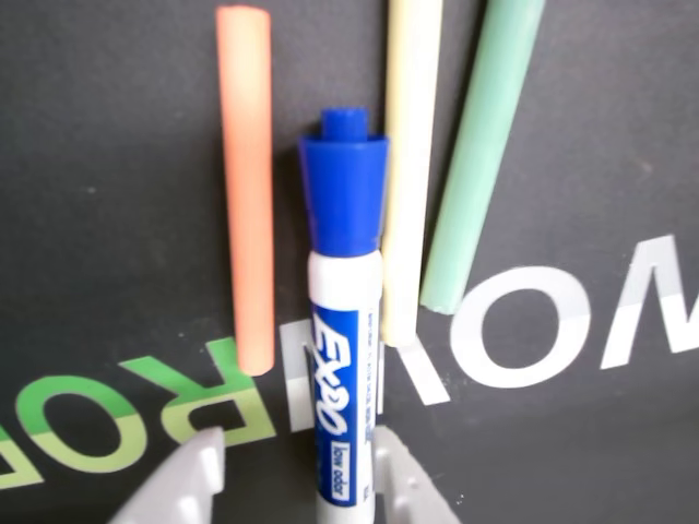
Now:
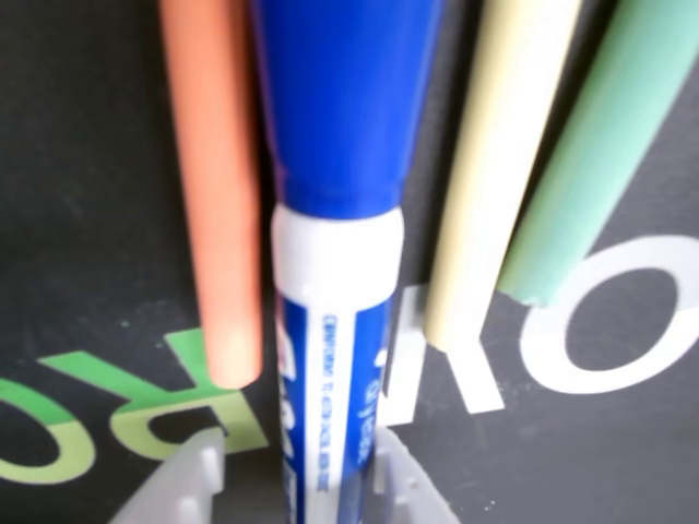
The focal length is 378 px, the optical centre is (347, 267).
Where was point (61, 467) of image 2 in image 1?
[119, 456]
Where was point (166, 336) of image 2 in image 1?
[207, 344]
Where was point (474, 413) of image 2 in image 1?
[428, 404]
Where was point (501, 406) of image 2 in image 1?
[448, 399]
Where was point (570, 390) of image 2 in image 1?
[496, 384]
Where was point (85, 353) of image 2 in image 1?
[152, 357]
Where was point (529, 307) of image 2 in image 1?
[451, 317]
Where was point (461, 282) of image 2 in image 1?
[393, 298]
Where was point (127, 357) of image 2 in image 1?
[179, 360]
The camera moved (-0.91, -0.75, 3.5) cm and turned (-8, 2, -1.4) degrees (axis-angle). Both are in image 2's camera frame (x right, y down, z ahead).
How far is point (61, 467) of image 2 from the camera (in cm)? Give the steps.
In image 1: (119, 456)
Lens distortion: small
Corrected for the turn = (119, 456) rotated by (8, -2, 1.4) degrees = (110, 392)
Parallax in y = 392 - 467 = -75 px
Pixels from centre = 392 - 267 = 125 px
Depth = (focal length * move down - pixels from centre * move ahead) / parallax = (378 * (-0.75) - 125 * 3.5) / (-75) = (-283.5 - 437.5) / (-75) = -721 / (-75) = 9.6 cm
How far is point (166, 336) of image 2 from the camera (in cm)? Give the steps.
In image 1: (207, 344)
Lens distortion: small
Corrected for the turn = (207, 344) rotated by (8, -2, 1.4) degrees = (193, 287)
Parallax in y = 287 - 336 = -49 px
Pixels from centre = 287 - 267 = 20 px
Depth = (focal length * move down - pixels from centre * move ahead) / parallax = (378 * (-0.75) - 20 * 3.5) / (-49) = (-283.5 - 70) / (-49) = -353.5 / (-49) = 7.2 cm
